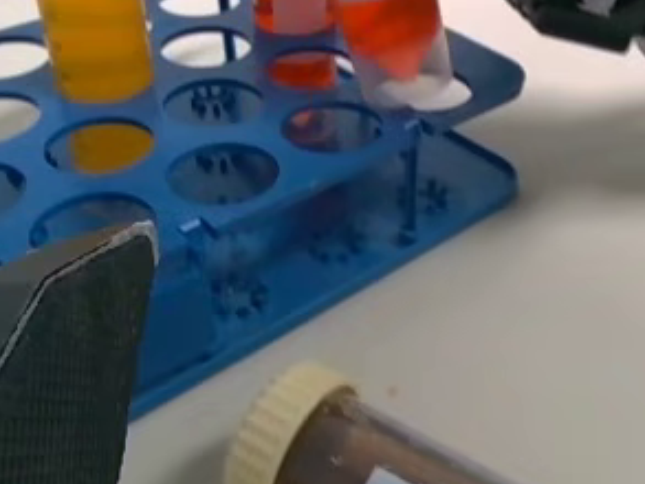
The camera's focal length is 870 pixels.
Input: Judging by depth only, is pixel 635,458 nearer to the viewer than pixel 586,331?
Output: yep
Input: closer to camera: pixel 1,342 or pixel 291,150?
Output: pixel 1,342
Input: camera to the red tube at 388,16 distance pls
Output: about 23.0 centimeters
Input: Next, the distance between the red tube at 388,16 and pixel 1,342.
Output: about 17.8 centimeters
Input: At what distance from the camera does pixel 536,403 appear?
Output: about 21.5 centimeters
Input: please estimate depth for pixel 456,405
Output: about 21.6 centimeters
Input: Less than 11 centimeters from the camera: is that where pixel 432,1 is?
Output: nope
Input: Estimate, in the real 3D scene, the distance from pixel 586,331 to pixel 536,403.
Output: about 3.1 centimeters
